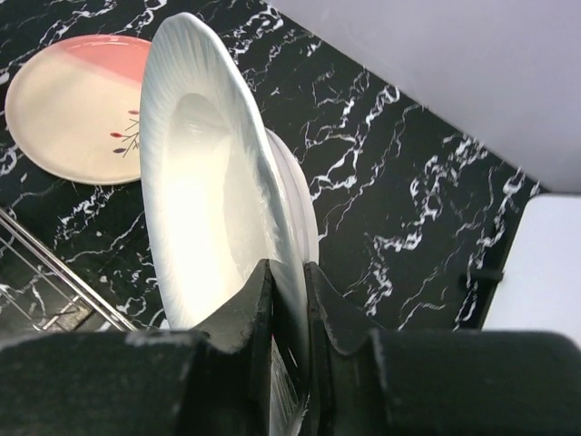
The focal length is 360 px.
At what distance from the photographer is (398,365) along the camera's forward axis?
32 millimetres

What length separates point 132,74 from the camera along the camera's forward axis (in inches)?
17.15

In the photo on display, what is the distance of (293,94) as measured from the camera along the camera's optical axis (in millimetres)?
485

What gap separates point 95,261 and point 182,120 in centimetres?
22.9

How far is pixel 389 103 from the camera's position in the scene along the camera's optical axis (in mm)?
514

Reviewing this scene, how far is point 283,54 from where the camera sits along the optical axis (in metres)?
0.508

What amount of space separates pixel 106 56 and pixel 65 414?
20.04 inches

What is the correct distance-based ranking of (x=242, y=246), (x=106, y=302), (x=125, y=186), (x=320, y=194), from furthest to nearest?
(x=320, y=194)
(x=125, y=186)
(x=106, y=302)
(x=242, y=246)

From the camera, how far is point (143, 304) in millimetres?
351

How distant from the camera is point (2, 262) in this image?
0.340 m

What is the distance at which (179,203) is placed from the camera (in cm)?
23.5

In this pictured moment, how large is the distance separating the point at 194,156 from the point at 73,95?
0.971 ft

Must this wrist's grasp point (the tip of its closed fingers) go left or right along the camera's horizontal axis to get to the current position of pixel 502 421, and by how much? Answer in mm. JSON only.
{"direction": "right", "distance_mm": 19}

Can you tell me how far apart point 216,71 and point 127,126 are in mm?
318

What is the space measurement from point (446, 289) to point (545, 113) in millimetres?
254

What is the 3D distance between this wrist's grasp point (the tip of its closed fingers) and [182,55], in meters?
0.108

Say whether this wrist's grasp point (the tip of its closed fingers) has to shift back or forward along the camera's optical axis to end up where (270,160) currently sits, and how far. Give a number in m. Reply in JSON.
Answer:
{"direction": "back", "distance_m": 0.036}

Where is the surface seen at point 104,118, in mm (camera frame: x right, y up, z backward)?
(-219, 120, -408)

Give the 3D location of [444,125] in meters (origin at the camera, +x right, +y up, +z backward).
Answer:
(0.221, 0.141, -0.519)

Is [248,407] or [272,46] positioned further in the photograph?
[272,46]

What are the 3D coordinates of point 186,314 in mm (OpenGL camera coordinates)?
(-73, -63, -239)

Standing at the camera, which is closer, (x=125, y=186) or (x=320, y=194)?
(x=125, y=186)

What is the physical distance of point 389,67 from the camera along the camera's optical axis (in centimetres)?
51.0

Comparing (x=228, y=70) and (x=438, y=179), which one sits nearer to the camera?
(x=228, y=70)

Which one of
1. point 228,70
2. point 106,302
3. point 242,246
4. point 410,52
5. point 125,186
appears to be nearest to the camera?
point 228,70

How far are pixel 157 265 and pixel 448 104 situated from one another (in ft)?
1.485

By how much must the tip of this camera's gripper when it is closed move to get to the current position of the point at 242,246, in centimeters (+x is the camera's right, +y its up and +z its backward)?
(-2.8, 0.5, -5.5)
